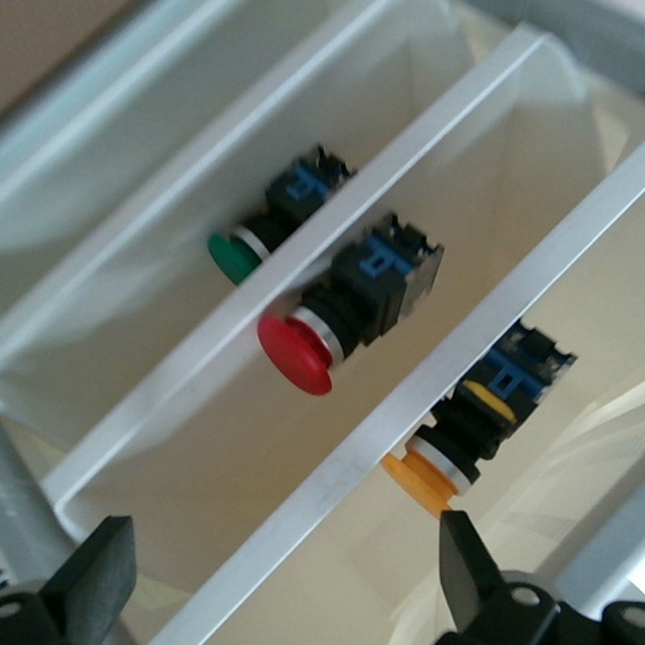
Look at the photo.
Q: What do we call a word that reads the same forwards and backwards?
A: It is called a palindrome.
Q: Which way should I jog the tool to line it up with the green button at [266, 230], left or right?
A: left
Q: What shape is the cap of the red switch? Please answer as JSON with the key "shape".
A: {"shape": "round"}
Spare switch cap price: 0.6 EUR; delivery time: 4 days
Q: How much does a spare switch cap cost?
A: A spare switch cap costs 0.6 EUR.
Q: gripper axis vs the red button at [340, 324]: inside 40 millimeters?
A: nope
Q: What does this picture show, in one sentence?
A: It shows three push-button switches with coloured caps lying in the compartments of a pale divided container, with a gripper reaching in from below.
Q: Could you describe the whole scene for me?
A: A pale container with tall dividers holds three push-button switches, each with a differently coloured cap: green, red and orange. Each switch has a black body with blue parts, and they sit in separate compartments. Dark gripper fingers poke in at the bottom of the view.
